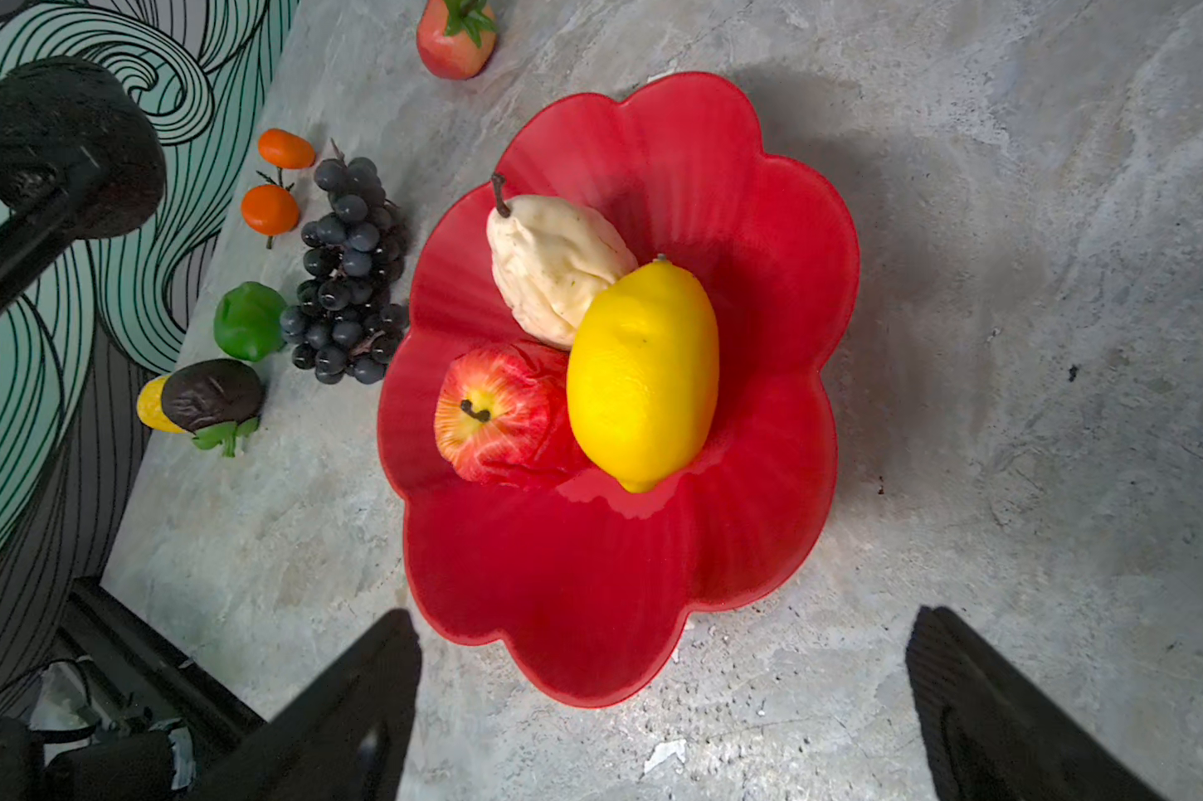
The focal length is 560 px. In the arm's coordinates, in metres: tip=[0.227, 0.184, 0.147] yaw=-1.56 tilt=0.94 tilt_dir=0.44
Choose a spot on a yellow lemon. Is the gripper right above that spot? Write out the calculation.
Yellow lemon: pixel (642, 363)
Going straight down, the gripper lands at: (843, 591)
Error right in the picture: about -0.056 m
Error up in the picture: about 0.077 m
Picture right, in the arm's axes = (cos(yaw), sin(yaw)) = (cos(-1.56), sin(-1.56)) = (0.011, -1.000)
Picture up, in the arm's axes = (-sin(yaw), cos(yaw)) = (1.000, 0.011)
Move = error right * picture right + error up * picture up = -0.056 * (0.011, -1.000) + 0.077 * (1.000, 0.011) = (0.076, 0.057) m
New position = tip + move = (0.227, 0.184) + (0.076, 0.057) = (0.303, 0.241) m
Length of the move = sqrt(0.076^2 + 0.057^2) = 0.095 m
Lined up (within 0.02 m)? 0.095 >= 0.02, so no
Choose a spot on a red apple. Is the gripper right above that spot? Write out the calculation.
Red apple: pixel (504, 433)
Going straight down, the gripper lands at: (843, 591)
Error right in the picture: about -0.123 m
Error up in the picture: about 0.056 m
Picture right, in the arm's axes = (cos(yaw), sin(yaw)) = (cos(-1.56), sin(-1.56)) = (0.011, -1.000)
Picture up, in the arm's axes = (-sin(yaw), cos(yaw)) = (1.000, 0.011)
Move = error right * picture right + error up * picture up = -0.123 * (0.011, -1.000) + 0.056 * (1.000, 0.011) = (0.055, 0.124) m
New position = tip + move = (0.227, 0.184) + (0.055, 0.124) = (0.282, 0.308) m
Length of the move = sqrt(0.055^2 + 0.124^2) = 0.136 m
Lined up (within 0.02 m)? 0.136 >= 0.02, so no
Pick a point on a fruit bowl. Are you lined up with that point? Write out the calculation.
Fruit bowl: pixel (576, 570)
Going straight down, the gripper lands at: (843, 591)
Error right in the picture: about -0.113 m
Error up in the picture: about 0.004 m
Picture right, in the arm's axes = (cos(yaw), sin(yaw)) = (cos(-1.56), sin(-1.56)) = (0.011, -1.000)
Picture up, in the arm's axes = (-sin(yaw), cos(yaw)) = (1.000, 0.011)
Move = error right * picture right + error up * picture up = -0.113 * (0.011, -1.000) + 0.004 * (1.000, 0.011) = (0.003, 0.113) m
New position = tip + move = (0.227, 0.184) + (0.003, 0.113) = (0.230, 0.297) m
Length of the move = sqrt(0.003^2 + 0.113^2) = 0.113 m
Lined up (within 0.02 m)? 0.113 >= 0.02, so no
